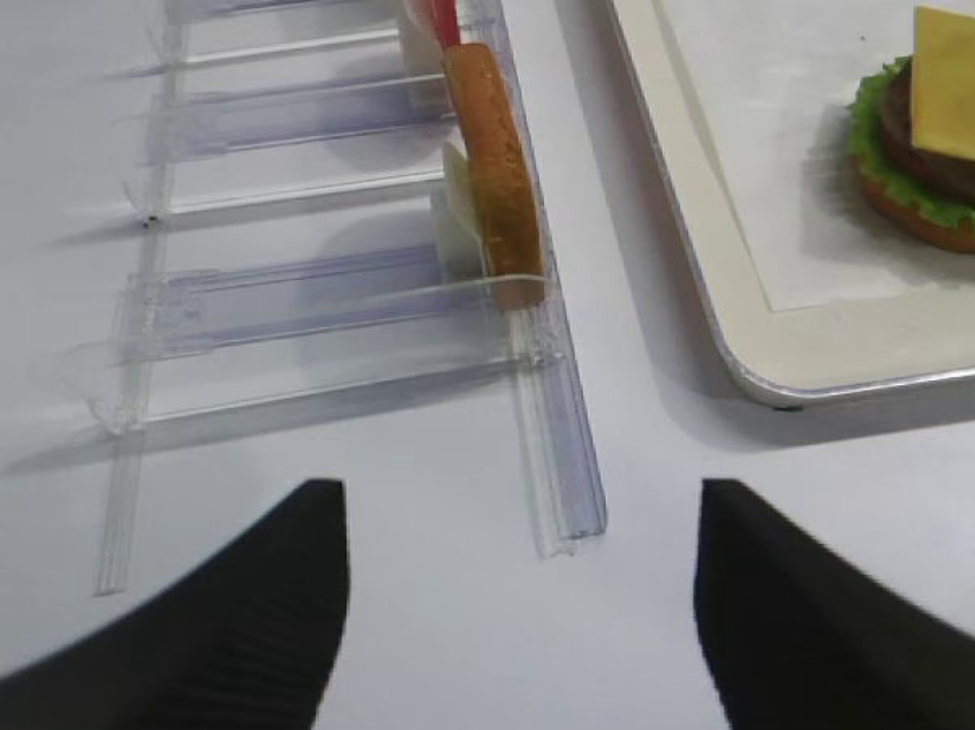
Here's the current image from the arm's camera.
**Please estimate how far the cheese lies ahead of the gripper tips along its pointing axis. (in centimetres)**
22.8

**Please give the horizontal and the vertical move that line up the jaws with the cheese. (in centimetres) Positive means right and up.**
18.2, 4.7

